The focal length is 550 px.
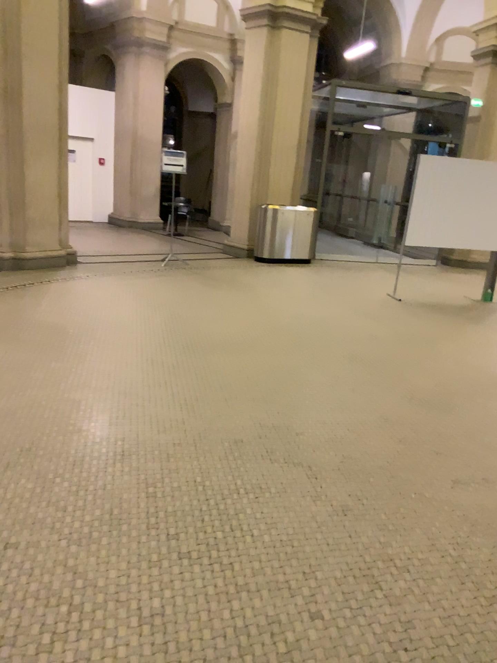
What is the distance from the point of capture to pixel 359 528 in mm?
2436

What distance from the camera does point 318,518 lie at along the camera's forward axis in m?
2.49

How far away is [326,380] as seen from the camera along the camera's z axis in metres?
4.20

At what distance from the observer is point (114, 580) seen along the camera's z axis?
1997mm

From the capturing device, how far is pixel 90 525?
2285mm

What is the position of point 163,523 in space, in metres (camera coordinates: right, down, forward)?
(-0.36, 0.85, 2.35)

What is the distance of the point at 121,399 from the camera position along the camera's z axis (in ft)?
11.6

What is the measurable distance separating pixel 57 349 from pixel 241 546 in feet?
8.68

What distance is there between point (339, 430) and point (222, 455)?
2.73 feet

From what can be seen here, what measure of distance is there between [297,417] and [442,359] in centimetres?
208

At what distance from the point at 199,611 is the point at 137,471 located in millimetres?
951

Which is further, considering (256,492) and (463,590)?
(256,492)

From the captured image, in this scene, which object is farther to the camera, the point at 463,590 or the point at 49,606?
the point at 463,590

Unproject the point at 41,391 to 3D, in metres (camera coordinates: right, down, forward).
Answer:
(-1.34, 0.43, 3.55)

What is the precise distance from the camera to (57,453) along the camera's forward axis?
9.26ft

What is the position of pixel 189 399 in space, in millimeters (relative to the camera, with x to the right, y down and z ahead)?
(-388, 494, 3623)

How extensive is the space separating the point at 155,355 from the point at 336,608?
2.76 m

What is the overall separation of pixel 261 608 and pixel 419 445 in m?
1.70

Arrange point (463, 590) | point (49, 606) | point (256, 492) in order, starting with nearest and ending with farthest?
1. point (49, 606)
2. point (463, 590)
3. point (256, 492)

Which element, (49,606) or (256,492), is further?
(256,492)

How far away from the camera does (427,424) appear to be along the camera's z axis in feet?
11.8

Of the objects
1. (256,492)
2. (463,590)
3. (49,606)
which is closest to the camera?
(49,606)

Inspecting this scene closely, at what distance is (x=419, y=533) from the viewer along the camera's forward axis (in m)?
2.44
